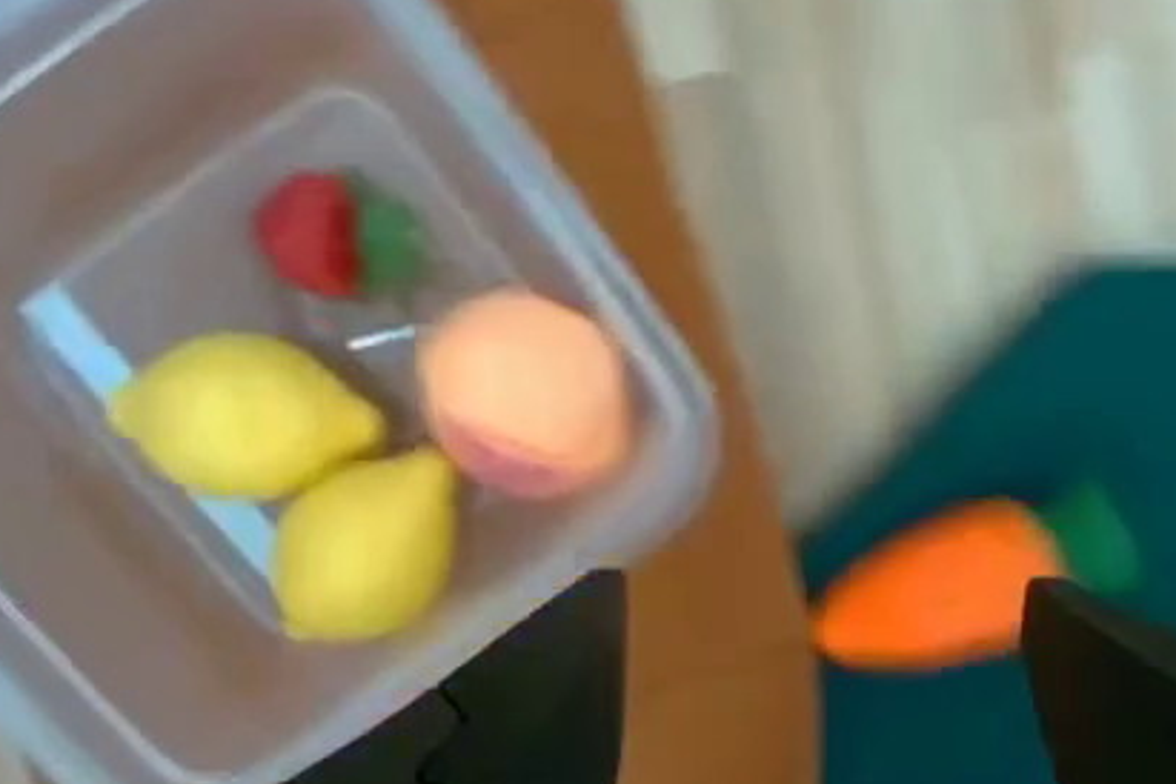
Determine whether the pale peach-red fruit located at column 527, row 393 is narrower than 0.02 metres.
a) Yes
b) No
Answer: b)
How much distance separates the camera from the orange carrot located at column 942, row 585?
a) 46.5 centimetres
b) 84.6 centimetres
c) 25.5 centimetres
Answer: c)
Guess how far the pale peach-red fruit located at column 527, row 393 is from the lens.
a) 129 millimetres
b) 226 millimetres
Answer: b)
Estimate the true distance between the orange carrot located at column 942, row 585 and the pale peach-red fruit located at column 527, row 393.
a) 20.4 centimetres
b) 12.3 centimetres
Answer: b)
